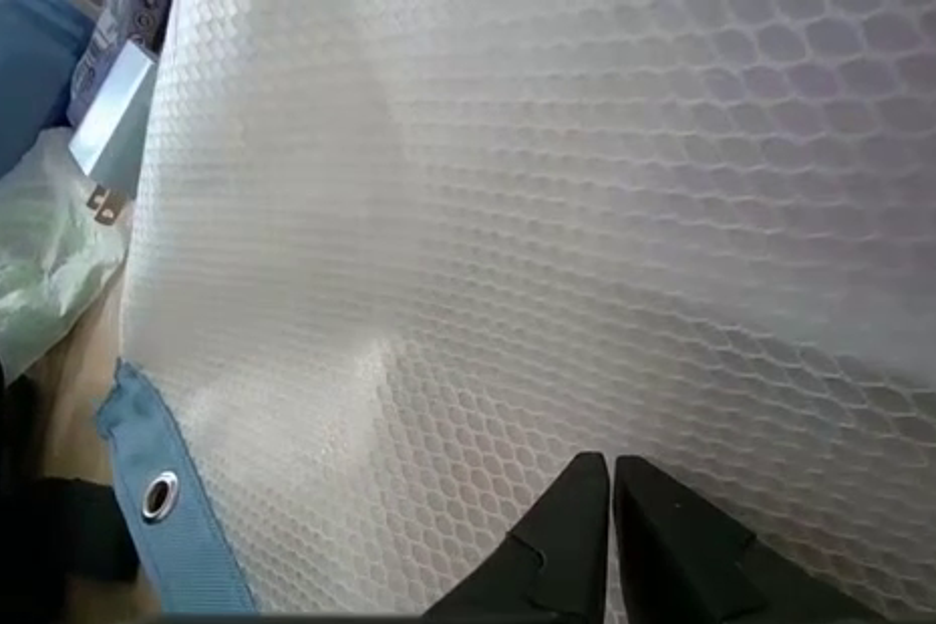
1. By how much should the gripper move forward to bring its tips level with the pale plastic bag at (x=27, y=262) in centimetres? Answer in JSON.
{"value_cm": 13.0}
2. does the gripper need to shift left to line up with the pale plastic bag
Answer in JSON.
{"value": true}
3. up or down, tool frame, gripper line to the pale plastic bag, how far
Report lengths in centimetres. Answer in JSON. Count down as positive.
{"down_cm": -1.2}
